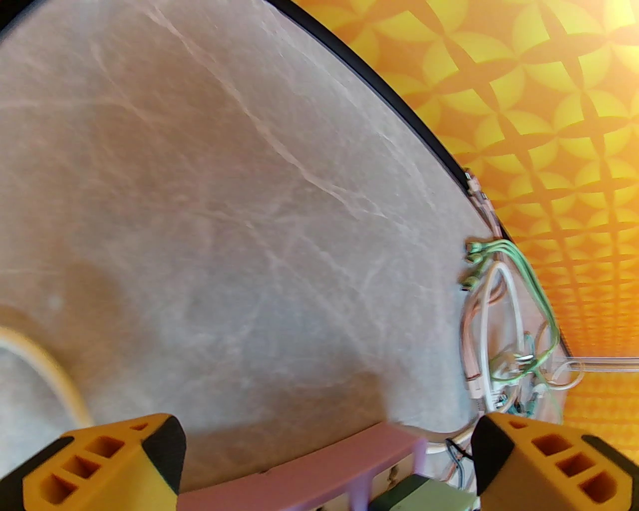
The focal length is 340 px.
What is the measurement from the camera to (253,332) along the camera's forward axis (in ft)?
0.474

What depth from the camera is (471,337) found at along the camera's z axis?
0.258 m

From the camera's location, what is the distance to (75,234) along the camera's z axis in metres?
0.099

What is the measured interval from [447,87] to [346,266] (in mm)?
156

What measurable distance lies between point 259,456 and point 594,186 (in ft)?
1.118

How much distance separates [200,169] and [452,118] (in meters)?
0.202

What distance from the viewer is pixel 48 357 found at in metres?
0.085

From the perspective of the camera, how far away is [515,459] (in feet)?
0.202

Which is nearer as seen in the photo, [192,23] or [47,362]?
[47,362]

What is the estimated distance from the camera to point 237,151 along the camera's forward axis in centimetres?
14.4

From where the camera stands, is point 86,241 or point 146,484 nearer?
point 146,484

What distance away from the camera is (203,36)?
0.131 metres

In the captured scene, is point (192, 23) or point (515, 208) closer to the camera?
point (192, 23)

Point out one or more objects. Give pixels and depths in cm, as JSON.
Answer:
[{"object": "purple strip", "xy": [349, 468], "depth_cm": 13.3}, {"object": "teal plug", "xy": [533, 403], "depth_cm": 38.9}]

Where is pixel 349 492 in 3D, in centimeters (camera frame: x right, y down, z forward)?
(1.3, 10.0, 12.2)

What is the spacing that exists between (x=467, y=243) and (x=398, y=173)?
10.2cm

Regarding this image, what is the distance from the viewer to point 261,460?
0.141 meters

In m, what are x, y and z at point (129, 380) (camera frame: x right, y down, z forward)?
(-0.074, 0.044, 0.108)
